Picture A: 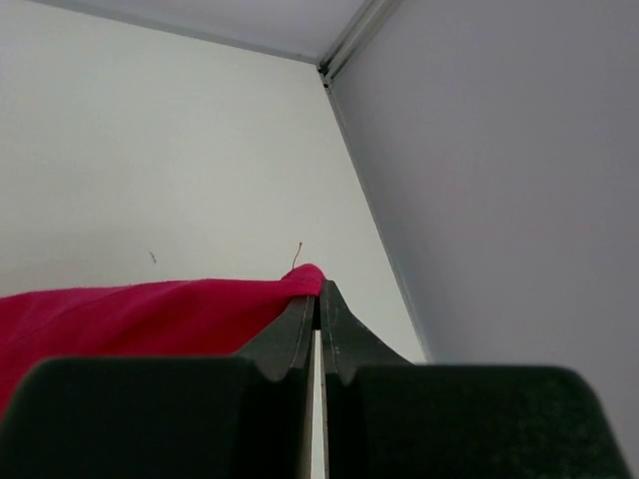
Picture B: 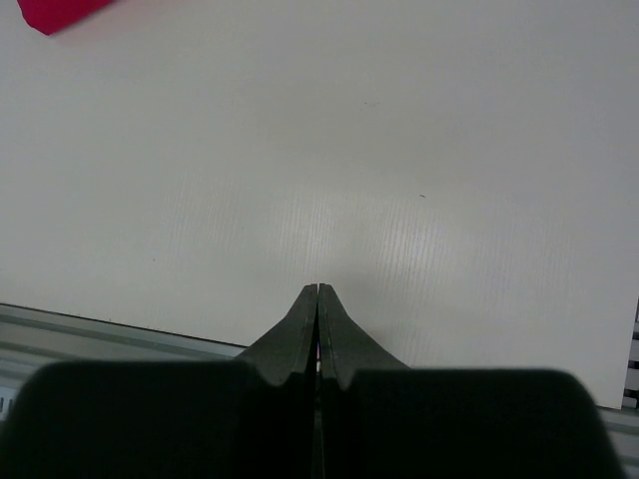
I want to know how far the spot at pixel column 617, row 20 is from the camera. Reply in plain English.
Looking through the camera, the spot at pixel column 617, row 20 is about 383mm away.
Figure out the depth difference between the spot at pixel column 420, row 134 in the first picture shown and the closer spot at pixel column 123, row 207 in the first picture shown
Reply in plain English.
From the viewpoint, the spot at pixel column 420, row 134 in the first picture shown is farther than the spot at pixel column 123, row 207 in the first picture shown by approximately 191mm.
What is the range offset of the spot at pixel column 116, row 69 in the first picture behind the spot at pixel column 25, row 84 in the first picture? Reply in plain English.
Depth-wise, the spot at pixel column 116, row 69 in the first picture exceeds the spot at pixel column 25, row 84 in the first picture by 58mm.
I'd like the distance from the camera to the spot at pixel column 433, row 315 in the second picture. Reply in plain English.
The z-distance from the camera to the spot at pixel column 433, row 315 in the second picture is 398mm.
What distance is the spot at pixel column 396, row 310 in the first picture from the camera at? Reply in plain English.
The camera sees the spot at pixel column 396, row 310 in the first picture at a depth of 499mm.
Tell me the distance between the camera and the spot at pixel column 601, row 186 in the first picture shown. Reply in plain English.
The depth at the spot at pixel column 601, row 186 in the first picture shown is 389mm.
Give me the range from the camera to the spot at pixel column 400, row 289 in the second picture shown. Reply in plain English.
The spot at pixel column 400, row 289 in the second picture shown is at a depth of 403mm.
